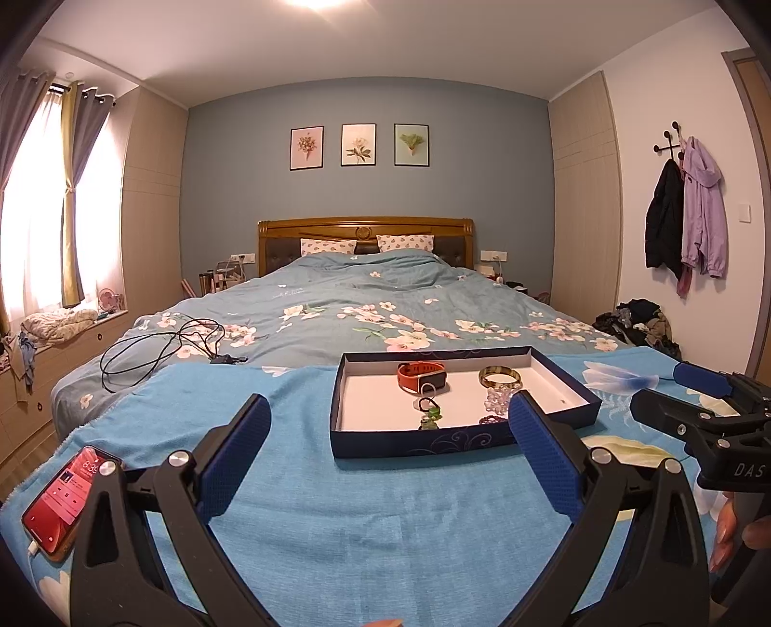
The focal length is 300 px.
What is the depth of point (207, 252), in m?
2.388
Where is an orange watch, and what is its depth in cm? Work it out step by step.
Location: (418, 377)
Edge pixels: (397, 377), (445, 377)
Apparent span = 445 - 397 = 48 px
Real span ~ 6.3 cm
Distance from the camera = focal length * real span / apparent span = 300 * 6.3 / 48 = 39.4 cm
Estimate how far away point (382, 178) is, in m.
2.309
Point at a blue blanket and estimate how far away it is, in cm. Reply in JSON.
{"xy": [443, 540], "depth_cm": 15.9}
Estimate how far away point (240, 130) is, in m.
2.128
